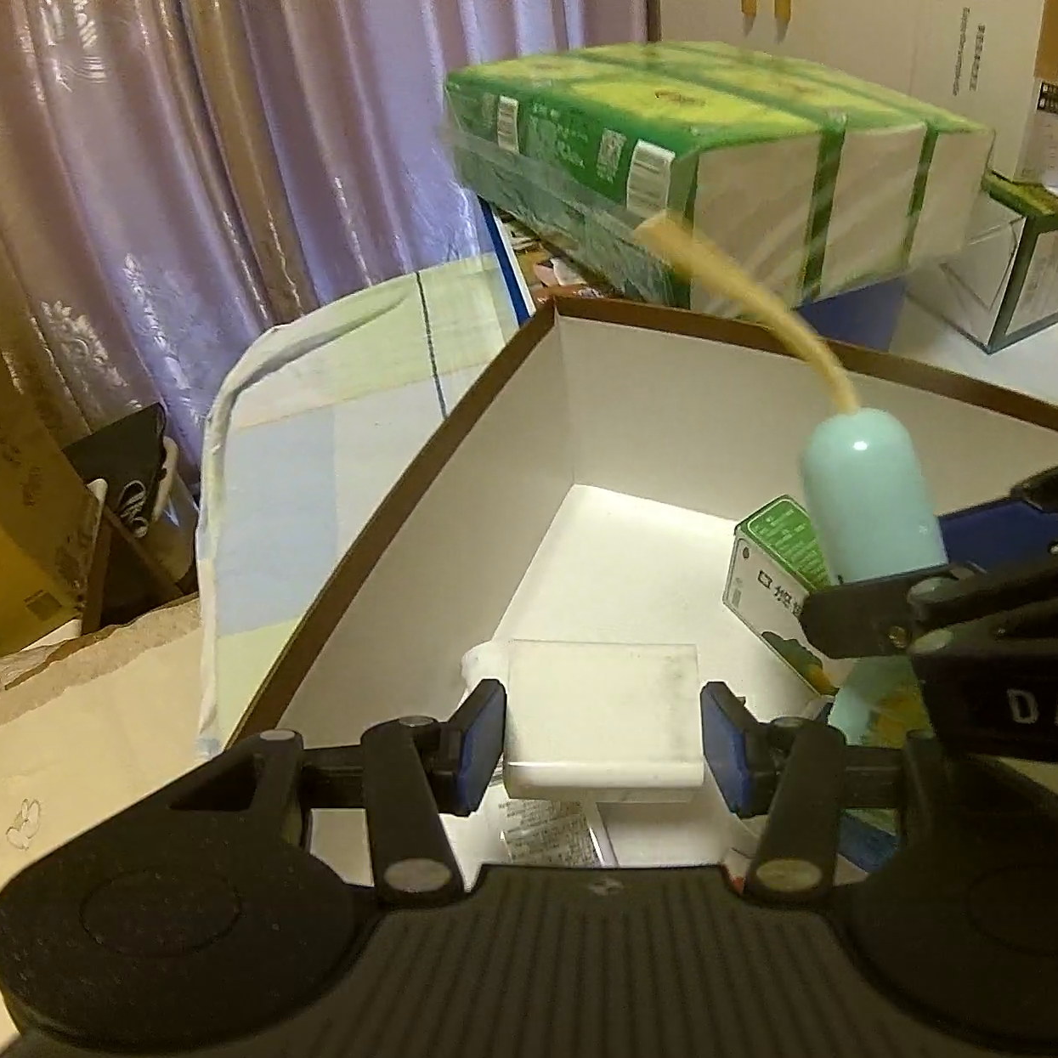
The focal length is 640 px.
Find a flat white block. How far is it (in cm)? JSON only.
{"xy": [602, 714], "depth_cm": 14.8}
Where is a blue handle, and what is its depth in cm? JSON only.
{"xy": [866, 502], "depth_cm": 13.8}
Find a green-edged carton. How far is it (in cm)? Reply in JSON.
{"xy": [1045, 254], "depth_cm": 35.3}
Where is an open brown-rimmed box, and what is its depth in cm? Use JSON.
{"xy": [417, 475], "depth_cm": 19.3}
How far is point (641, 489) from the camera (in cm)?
32.4
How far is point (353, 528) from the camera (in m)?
0.326
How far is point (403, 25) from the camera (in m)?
0.834
